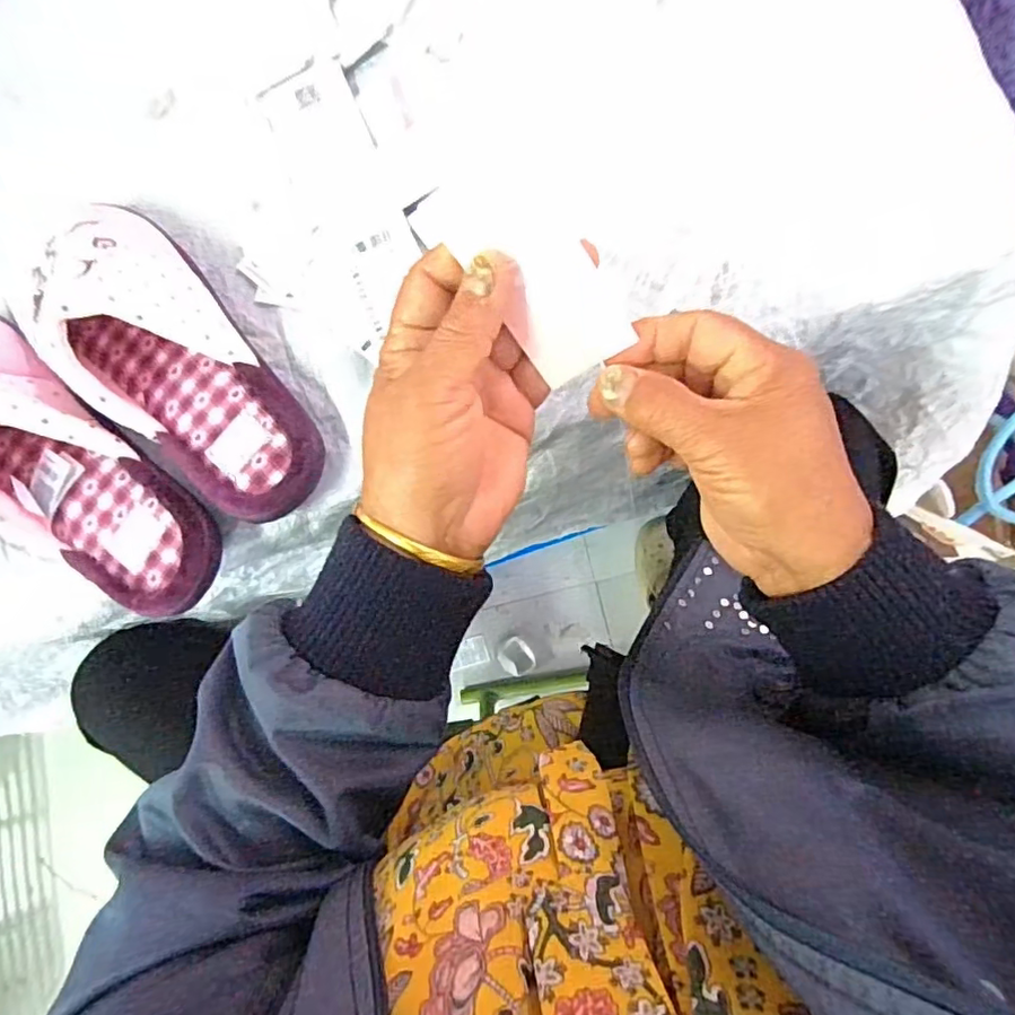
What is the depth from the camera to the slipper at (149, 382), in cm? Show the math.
Opposite edges: (46, 239), (306, 499)
Real size parallel to the image plane ≈ 20.9 cm
Apparent size = √((306 - 46)² + (499 - 239)²) = 368 px
Focal length ≈ 650 px
Depth = focal length · real size / apparent size = 650 · 20.9 / 368 = 36.9 cm
